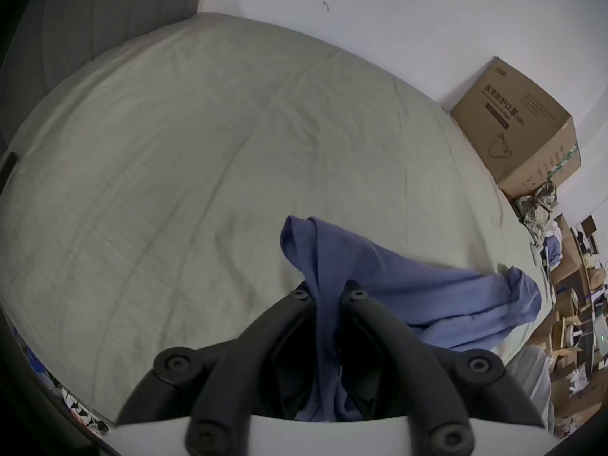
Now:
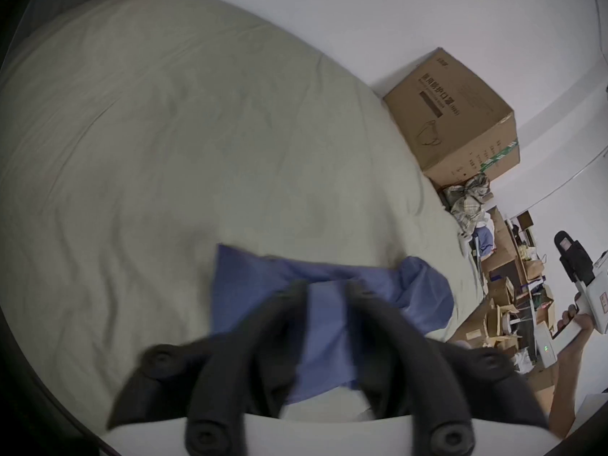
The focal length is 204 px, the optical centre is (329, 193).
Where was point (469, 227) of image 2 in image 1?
[540, 236]
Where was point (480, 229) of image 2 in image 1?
[549, 238]
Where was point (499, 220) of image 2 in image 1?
[565, 229]
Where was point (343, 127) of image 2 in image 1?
[435, 149]
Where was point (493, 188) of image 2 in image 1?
[559, 194]
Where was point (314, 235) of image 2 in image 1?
[440, 246]
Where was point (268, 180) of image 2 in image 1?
[403, 202]
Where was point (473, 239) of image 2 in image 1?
[544, 249]
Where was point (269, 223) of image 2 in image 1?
[411, 238]
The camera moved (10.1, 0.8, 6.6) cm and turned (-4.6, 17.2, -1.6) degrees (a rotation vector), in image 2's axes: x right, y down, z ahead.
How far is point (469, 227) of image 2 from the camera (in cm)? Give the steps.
Match in image 1: (540, 236)
Lens distortion: too large to triangulate
Depth ≈ 82.8 cm
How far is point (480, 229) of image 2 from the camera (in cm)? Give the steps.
Match in image 1: (549, 238)
Lens distortion: too large to triangulate
Depth ≈ 97.5 cm
